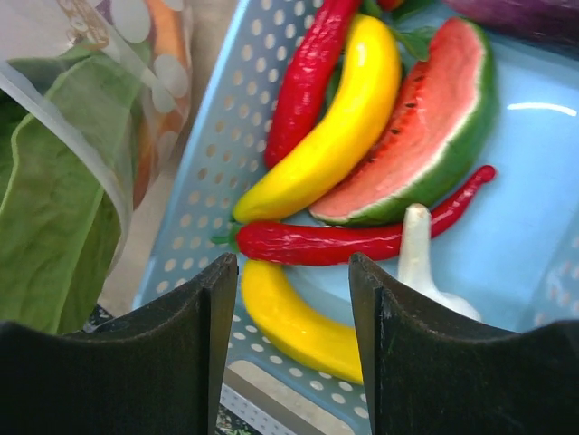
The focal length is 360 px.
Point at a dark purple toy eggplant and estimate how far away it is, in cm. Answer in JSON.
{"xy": [544, 22], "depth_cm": 18.0}
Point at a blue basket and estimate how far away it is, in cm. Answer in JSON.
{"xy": [513, 244], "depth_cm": 20.7}
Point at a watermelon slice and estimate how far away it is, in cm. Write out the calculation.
Position in the image: (431, 144)
Opposite edges: (362, 225), (490, 50)
Apparent size = √((490 − 362)² + (225 − 50)²) = 217 px
Real size ≈ 11.6 cm
Depth = focal length × real size ÷ apparent size = 360 × 11.6 ÷ 217 = 19.2 cm
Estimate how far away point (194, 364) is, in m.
0.086
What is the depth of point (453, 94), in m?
0.189
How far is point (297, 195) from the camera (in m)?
0.223
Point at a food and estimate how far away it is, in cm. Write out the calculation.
Position in the image: (328, 153)
Opposite edges: (276, 219), (392, 37)
Apparent size = √((392 − 276)² + (219 − 37)²) = 216 px
Real size ≈ 13.1 cm
Depth = focal length × real size ÷ apparent size = 360 × 13.1 ÷ 216 = 21.8 cm
